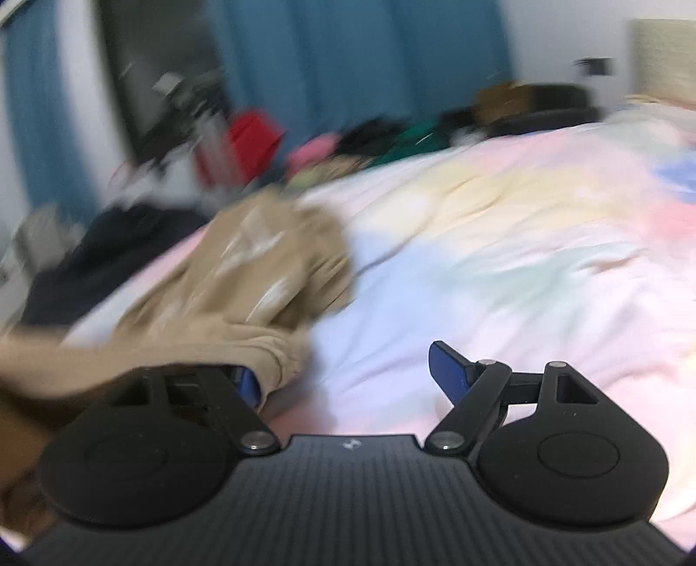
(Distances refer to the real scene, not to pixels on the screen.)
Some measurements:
Judging from the image, how far is the point at [360, 366] from the point at [514, 19]?
Answer:
220.3 centimeters
camera to the point at [559, 240] distance pls
Answer:
33.1 centimeters
How much farther off is the point at [210, 181] than the point at [460, 480]?
Answer:
111.1 centimeters
how far away is the point at [460, 480] from the point at [210, 181]
Answer:
132.0 centimeters
Which is further into the scene, the point at [514, 19] or the point at [360, 366]?
Answer:
The point at [514, 19]
How far away from the viewer does the point at [180, 52] sit?
Answer:
133.9 centimeters
What's the distance from my viewpoint to the point at [420, 163]?
Answer:
62.2 centimeters
